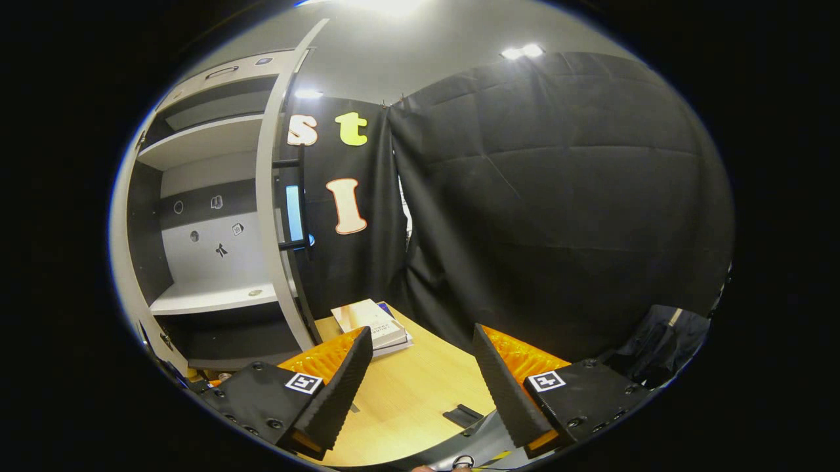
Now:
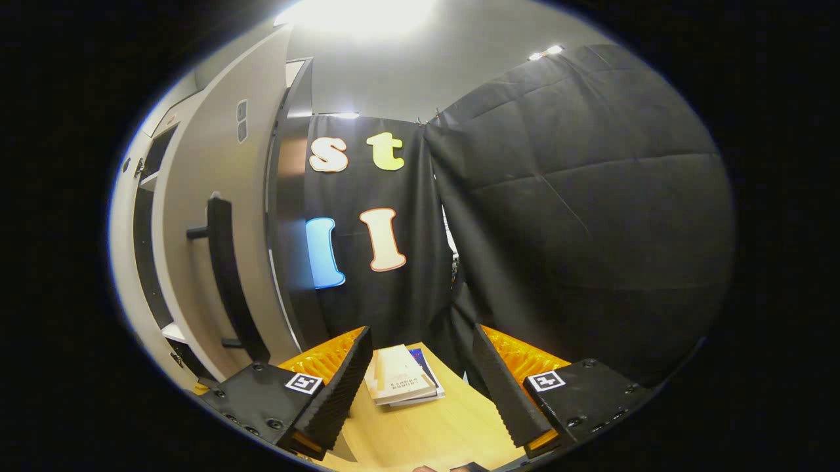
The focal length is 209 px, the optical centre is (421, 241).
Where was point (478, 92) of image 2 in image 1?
[444, 83]
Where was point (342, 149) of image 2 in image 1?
[313, 126]
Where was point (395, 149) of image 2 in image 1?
[360, 127]
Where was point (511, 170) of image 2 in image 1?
[462, 149]
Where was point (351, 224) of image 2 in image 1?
[319, 192]
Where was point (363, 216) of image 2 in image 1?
[330, 185]
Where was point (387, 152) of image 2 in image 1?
[353, 129]
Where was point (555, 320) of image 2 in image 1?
[498, 271]
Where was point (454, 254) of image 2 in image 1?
[408, 220]
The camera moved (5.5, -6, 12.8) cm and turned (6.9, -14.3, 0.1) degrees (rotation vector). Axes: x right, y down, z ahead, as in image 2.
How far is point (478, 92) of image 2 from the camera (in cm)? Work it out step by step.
In image 1: (444, 83)
Lens distortion: too large to triangulate
Depth by eye ≈ 63.4 cm
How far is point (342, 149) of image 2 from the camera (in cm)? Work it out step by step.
In image 1: (313, 126)
Lens distortion: too large to triangulate
Depth by eye ≈ 87.0 cm
